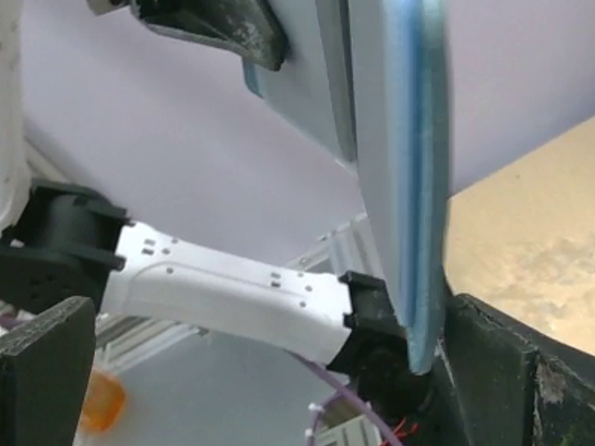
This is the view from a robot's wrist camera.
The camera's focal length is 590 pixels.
> How far off is the spot at pixel [592, 51] from whoever took this picture? (in inches)
27.1 in
> How far is the spot at pixel [289, 346] from me, looking through this camera? (in inches)
19.2 in
> What distance is the spot at pixel [157, 421] from the camera at? (in inches)
30.3 in
> Compared with the spot at pixel [9, 269], is the spot at pixel [275, 307] closer to the camera? Reply YES or NO.
NO
> Please give distance of the spot at pixel [157, 421] from the spot at pixel [313, 251]. (in inches)
12.3 in
> is the spot at pixel [313, 251] further away than 10 in from cam
Reply YES or NO.
YES
> Looking at this photo, what's the depth of the spot at pixel [498, 152]? (in inches)
29.7 in
